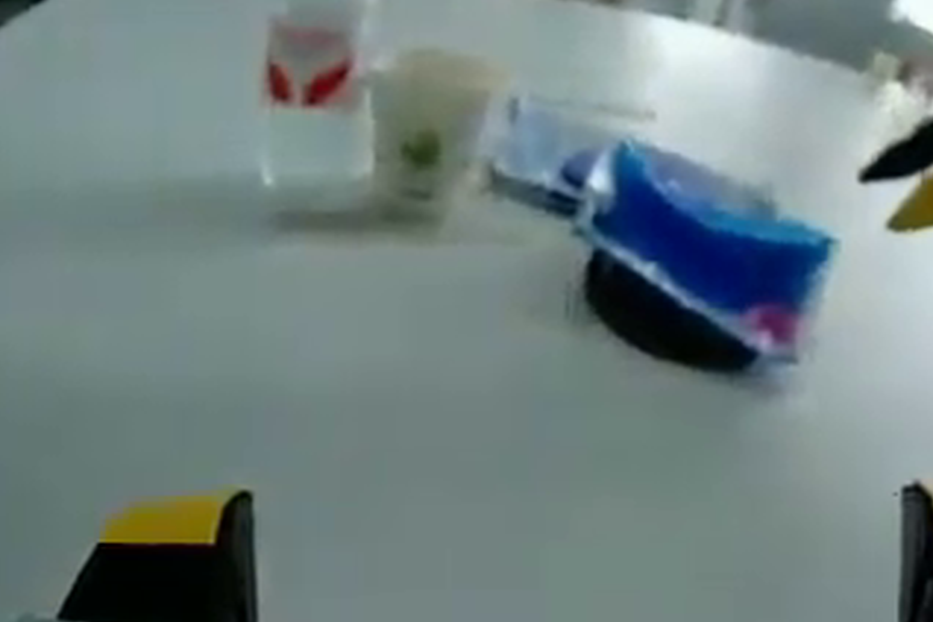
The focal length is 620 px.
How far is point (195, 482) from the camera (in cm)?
17.2
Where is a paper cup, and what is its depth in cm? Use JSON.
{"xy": [429, 95], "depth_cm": 30.5}
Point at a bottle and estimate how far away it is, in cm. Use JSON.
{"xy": [318, 139], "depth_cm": 30.2}
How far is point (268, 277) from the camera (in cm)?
27.1
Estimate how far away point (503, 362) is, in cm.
26.6
